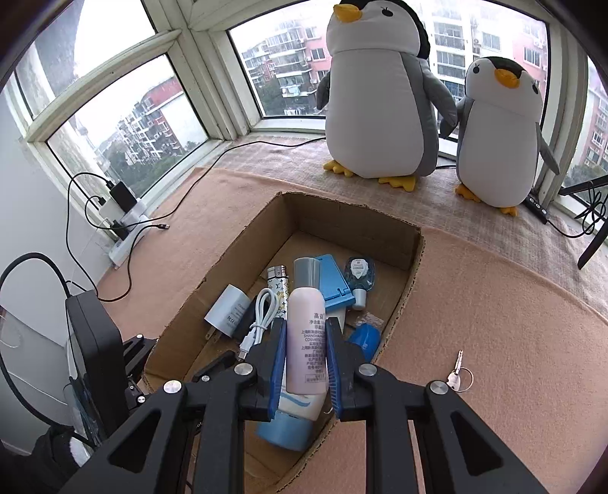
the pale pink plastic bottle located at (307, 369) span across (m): 0.018
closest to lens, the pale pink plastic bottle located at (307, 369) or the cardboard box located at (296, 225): pale pink plastic bottle
